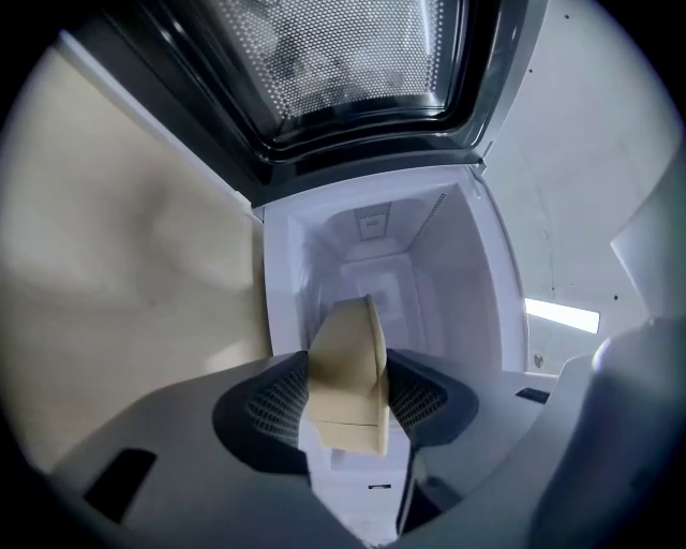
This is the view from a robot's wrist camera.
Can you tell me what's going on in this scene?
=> A gripper is holding a tan object between its two dark, ridged fingertips, in front of the pale, empty-looking interior of an appliance. Above it is a dark door with a perforated mesh panel. There is a beige surface on the left and a pale, speckled surface on the right.
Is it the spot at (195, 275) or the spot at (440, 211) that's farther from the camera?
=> The spot at (440, 211).
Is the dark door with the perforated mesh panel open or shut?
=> Open
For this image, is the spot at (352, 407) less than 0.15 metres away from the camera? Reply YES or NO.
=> YES.
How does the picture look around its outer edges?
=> The corners fade to black and the edges look curved, as if through a fisheye lens.
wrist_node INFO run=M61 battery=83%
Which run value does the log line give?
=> M61
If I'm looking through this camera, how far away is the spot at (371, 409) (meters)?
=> Roughly 0.077 metres.
